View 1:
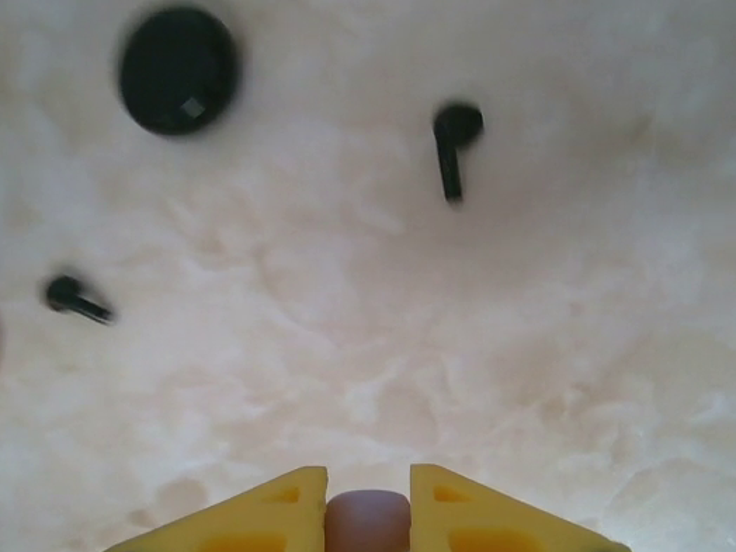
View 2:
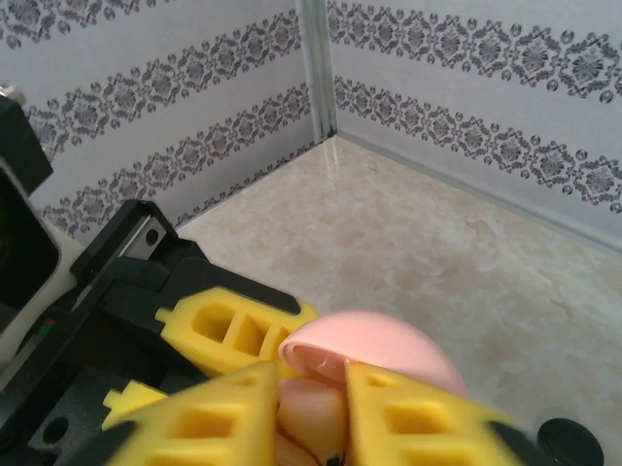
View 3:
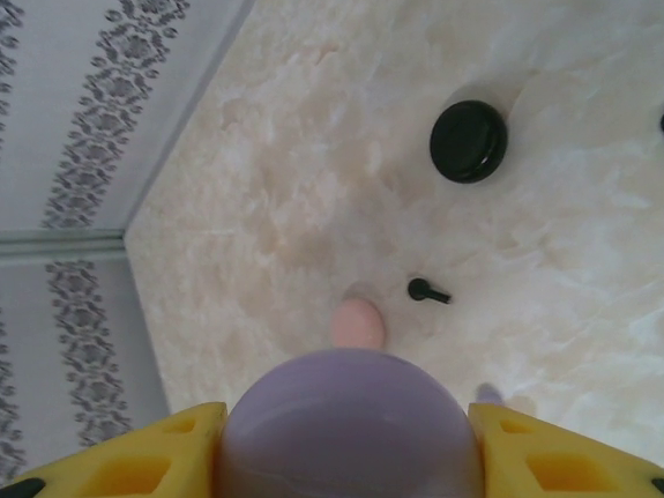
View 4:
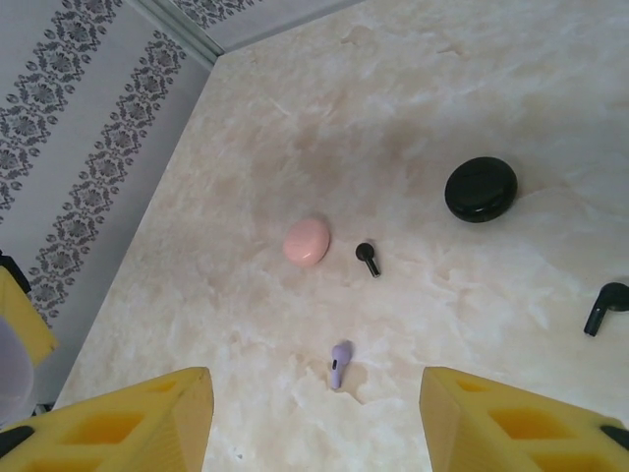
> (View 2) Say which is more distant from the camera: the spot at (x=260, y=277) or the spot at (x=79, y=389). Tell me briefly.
The more distant is the spot at (x=260, y=277).
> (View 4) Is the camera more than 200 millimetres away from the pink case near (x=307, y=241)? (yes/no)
Yes.
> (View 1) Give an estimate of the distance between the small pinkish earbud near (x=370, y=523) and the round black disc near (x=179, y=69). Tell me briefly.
About 172 millimetres.
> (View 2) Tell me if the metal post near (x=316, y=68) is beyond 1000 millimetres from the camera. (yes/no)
No.
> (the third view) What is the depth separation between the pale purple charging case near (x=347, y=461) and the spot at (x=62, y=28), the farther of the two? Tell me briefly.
Something like 370 millimetres.
